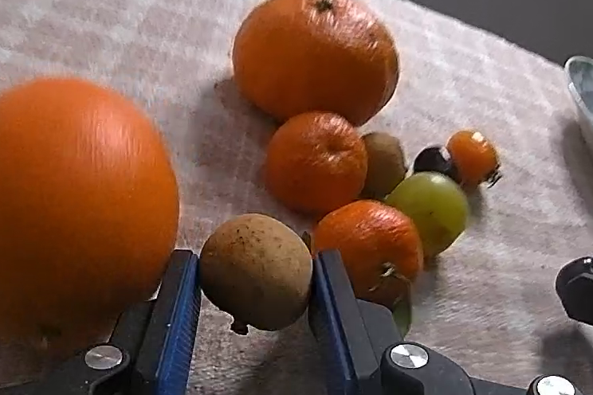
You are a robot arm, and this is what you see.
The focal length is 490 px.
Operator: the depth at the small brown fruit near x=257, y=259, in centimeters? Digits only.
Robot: 10.6
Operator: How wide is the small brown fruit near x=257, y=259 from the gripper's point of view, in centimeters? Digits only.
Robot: 2.6
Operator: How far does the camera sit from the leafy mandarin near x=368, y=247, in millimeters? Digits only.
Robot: 139
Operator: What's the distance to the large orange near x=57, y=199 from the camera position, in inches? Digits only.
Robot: 3.6
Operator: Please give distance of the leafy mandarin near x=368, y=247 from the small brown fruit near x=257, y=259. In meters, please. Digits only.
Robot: 0.047
